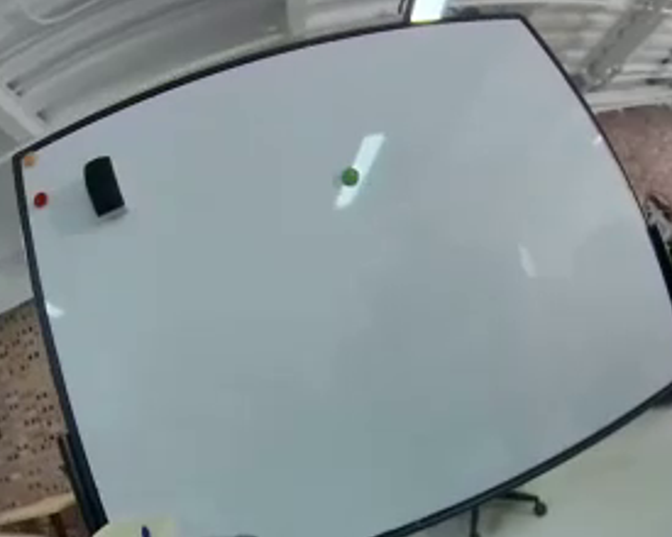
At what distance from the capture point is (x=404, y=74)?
0.742 metres

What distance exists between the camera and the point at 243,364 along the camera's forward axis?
544 millimetres

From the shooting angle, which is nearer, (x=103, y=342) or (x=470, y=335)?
(x=103, y=342)

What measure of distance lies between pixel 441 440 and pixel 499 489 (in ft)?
0.479

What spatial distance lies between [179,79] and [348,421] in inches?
28.04

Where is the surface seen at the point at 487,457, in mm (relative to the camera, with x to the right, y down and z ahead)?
(266, 302, 563)

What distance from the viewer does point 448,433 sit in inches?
22.20

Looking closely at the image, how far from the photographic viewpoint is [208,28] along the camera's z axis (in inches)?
71.74

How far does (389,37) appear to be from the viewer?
2.522ft

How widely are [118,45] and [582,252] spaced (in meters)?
2.140

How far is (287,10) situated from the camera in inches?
68.62

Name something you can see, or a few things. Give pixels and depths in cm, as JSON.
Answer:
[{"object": "black eraser", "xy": [106, 186], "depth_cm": 56.5}, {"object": "red magnet", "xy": [40, 203], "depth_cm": 57.0}]

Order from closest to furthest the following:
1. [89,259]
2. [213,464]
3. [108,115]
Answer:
[213,464], [89,259], [108,115]

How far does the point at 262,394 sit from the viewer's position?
53.6cm

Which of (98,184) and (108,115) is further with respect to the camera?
(108,115)

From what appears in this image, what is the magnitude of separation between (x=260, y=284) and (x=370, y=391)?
24.4 centimetres

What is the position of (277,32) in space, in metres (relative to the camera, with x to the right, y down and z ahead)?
(-0.283, -1.384, 2.040)

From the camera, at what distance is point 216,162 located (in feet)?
2.075
